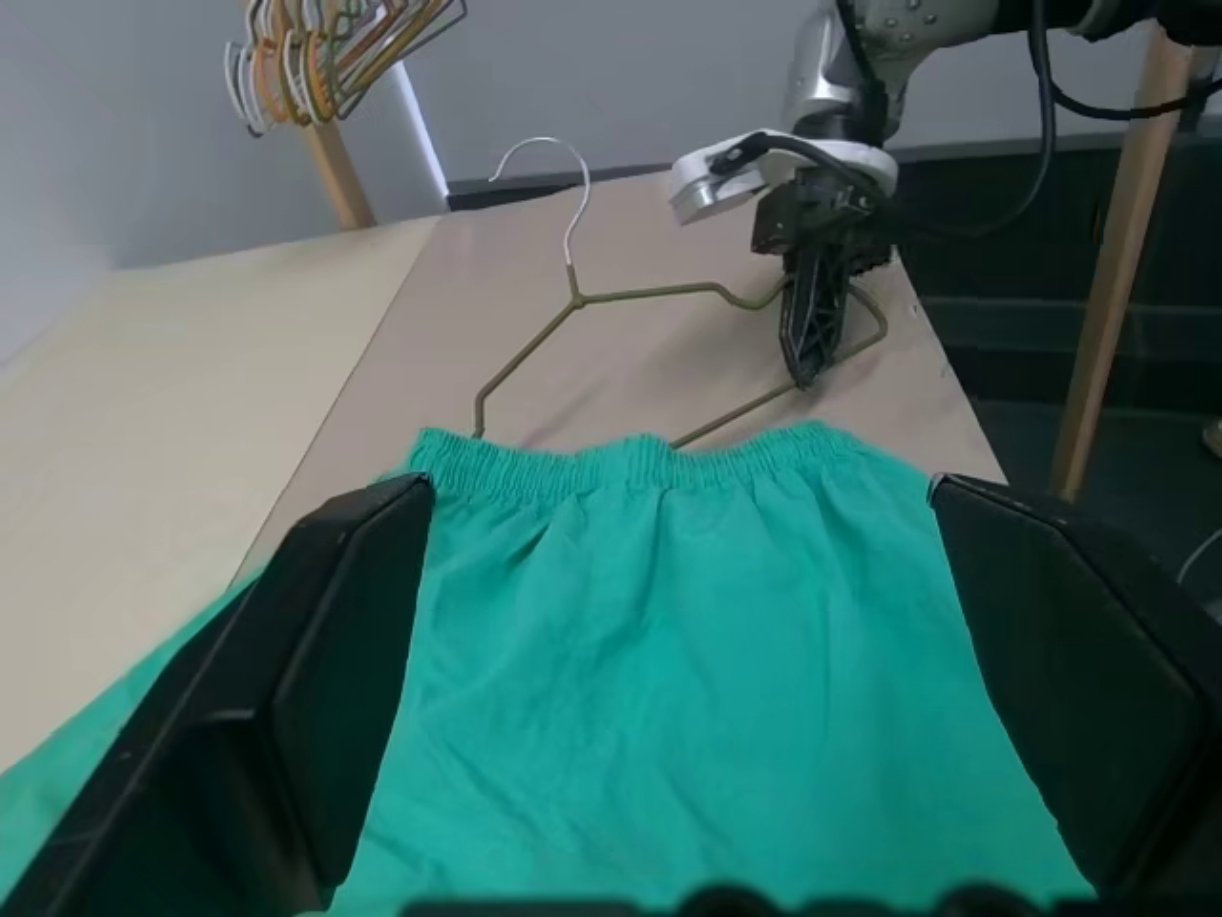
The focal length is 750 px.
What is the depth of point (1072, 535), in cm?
7.5
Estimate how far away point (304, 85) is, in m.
0.571
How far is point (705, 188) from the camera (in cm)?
37.1
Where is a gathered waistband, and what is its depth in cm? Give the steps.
Pixel: (461, 463)
Edge pixels: (409, 465), (833, 459)
Span in the image = sqrt((833 - 409)^2 + (465 - 459)^2) = 424 px
Physical span: about 20.5 cm
Distance = focal length * physical span / span in the image = 750 * 20.5 / 424 = 36.3 cm
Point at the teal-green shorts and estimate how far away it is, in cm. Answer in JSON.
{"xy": [694, 673], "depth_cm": 26.9}
